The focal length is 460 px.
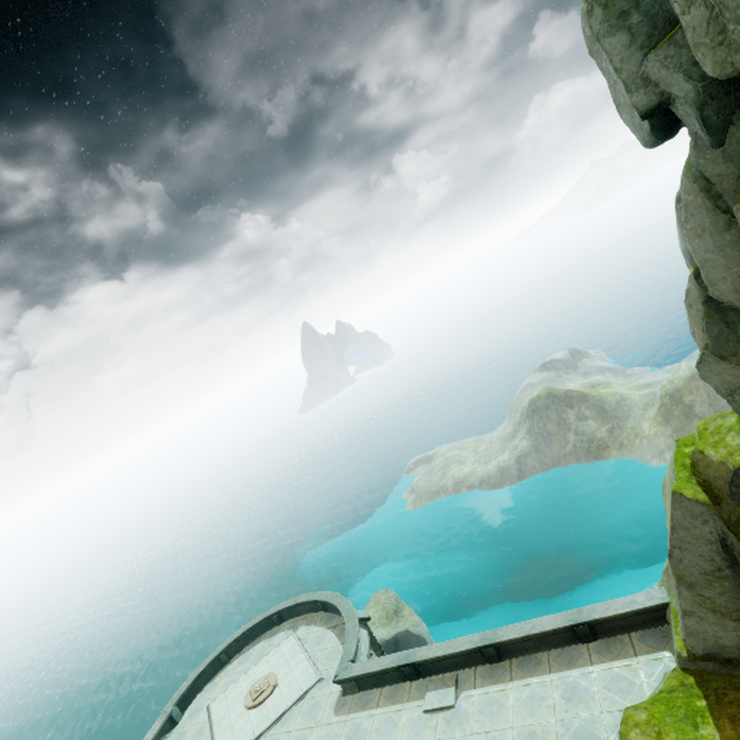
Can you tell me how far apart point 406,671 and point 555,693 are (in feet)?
20.5

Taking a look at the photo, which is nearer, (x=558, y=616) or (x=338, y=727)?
(x=558, y=616)

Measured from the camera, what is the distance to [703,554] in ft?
42.0

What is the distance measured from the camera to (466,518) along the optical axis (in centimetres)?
5416

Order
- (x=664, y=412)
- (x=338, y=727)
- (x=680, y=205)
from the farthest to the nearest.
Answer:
(x=664, y=412) → (x=338, y=727) → (x=680, y=205)

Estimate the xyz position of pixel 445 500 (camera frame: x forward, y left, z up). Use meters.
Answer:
(57.83, -9.49, -16.33)

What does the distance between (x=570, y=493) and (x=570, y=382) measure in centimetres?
2066

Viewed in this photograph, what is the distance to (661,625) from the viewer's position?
52.8 feet

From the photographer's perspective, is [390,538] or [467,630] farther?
[390,538]

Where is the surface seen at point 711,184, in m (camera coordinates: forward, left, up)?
(9.05, -6.70, 3.64)

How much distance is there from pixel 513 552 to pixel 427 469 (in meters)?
23.3

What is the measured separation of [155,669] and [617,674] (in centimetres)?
8770

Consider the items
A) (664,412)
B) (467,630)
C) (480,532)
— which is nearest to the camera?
(467,630)

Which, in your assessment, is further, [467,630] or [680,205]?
[467,630]

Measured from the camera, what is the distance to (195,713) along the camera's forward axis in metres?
25.7

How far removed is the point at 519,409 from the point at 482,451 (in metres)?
7.87

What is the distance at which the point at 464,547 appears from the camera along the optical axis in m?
50.4

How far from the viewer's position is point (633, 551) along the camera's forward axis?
127ft

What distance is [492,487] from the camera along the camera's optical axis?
53.6m

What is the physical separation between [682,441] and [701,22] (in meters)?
11.4

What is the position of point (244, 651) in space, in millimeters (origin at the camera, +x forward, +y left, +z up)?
(28857, 7749, -17466)

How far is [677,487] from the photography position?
12881 millimetres

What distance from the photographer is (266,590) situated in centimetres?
7240
